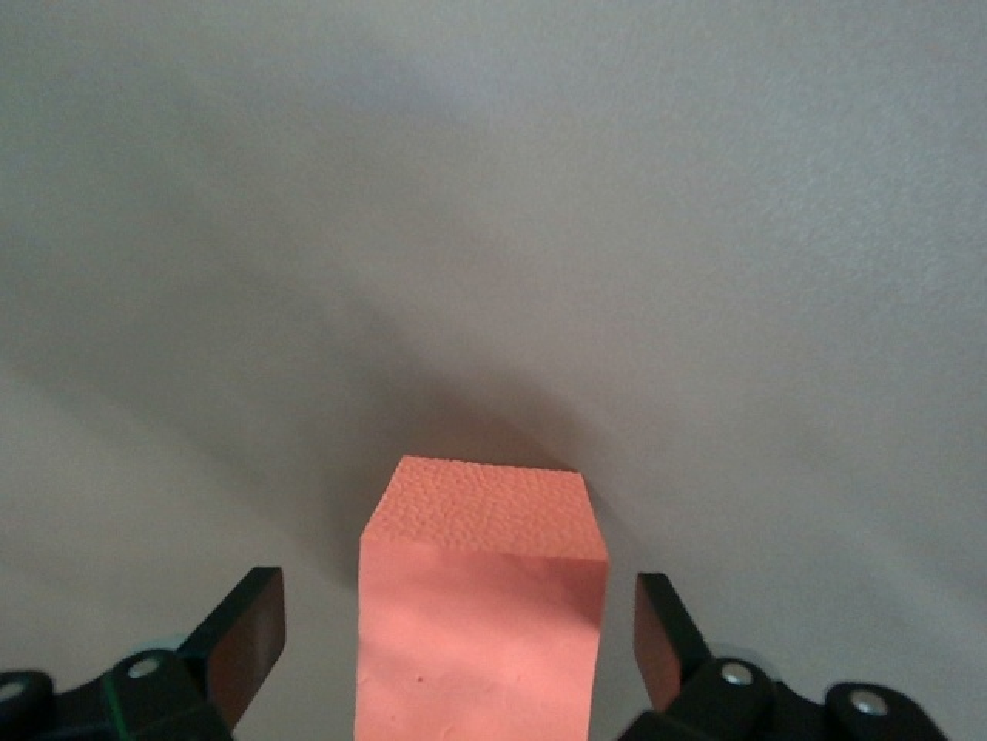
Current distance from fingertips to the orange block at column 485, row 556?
3.6 cm.
